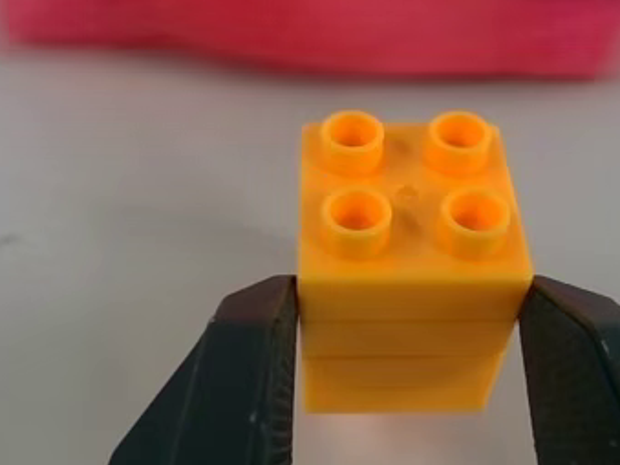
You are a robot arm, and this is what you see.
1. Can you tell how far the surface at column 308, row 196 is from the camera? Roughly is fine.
0.11 metres
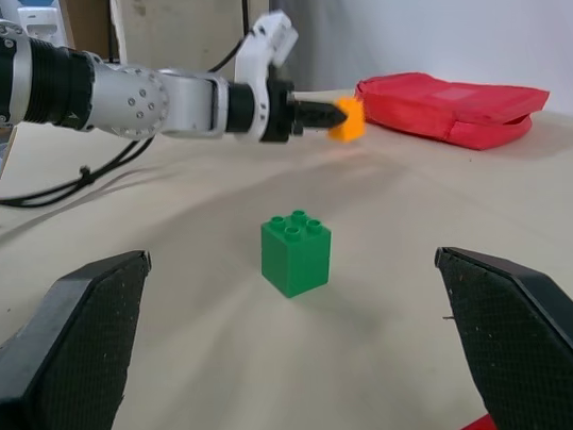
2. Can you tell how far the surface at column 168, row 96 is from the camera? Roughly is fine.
0.34 metres
